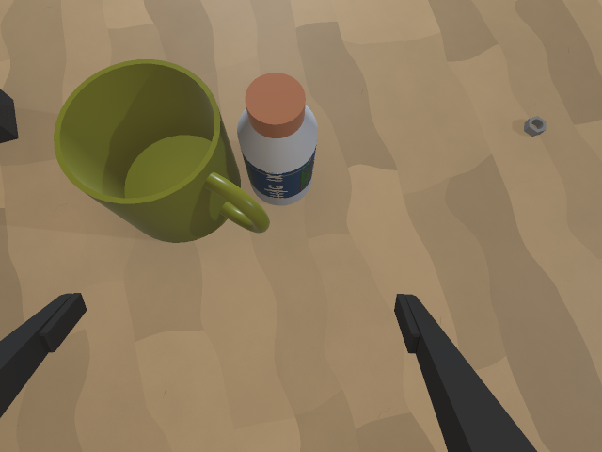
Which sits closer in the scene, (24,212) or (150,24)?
(24,212)

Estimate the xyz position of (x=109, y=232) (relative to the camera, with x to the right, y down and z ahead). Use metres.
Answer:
(-0.134, 0.004, 0.254)

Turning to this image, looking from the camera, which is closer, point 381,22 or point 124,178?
point 124,178

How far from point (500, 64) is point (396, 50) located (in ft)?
0.288

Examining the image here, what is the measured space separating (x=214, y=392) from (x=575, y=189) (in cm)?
29.4

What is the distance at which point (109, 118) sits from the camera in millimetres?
223

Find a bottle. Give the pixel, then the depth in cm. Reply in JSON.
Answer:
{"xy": [277, 138], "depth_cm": 18.8}

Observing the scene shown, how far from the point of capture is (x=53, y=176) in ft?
0.870

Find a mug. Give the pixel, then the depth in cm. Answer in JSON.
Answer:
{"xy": [152, 151], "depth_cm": 26.8}

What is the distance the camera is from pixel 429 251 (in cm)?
25.6

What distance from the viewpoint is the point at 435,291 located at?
24.8cm

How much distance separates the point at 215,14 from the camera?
12.24 inches

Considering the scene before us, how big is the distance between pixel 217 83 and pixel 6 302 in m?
0.215

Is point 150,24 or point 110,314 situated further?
point 150,24

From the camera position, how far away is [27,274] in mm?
245

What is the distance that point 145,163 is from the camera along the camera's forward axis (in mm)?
265

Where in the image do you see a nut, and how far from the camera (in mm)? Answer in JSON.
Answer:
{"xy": [537, 123], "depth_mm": 284}

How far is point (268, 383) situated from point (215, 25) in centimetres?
28.5

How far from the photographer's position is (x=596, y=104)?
294 millimetres

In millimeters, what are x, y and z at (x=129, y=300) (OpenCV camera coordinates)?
(-114, 50, 241)
